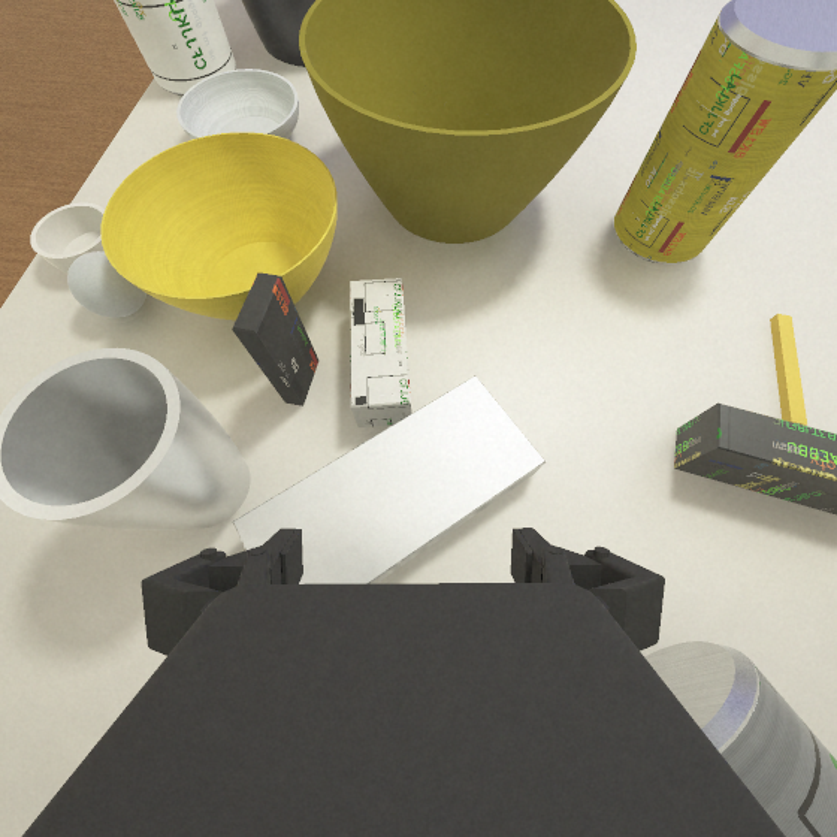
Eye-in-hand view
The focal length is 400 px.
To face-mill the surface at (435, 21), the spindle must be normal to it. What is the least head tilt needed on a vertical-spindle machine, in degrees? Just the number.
71

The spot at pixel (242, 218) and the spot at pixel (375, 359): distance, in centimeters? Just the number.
16

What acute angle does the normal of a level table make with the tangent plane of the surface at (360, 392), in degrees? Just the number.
90

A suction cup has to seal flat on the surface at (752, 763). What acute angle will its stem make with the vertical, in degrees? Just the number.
3

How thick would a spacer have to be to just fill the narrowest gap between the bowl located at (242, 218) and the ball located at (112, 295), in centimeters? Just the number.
2

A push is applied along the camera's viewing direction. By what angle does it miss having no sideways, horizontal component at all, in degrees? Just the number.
23

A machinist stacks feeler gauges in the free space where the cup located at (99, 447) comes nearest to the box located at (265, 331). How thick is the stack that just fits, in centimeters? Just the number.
3

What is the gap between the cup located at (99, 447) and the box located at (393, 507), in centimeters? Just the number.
1

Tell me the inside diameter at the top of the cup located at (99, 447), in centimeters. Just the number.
6

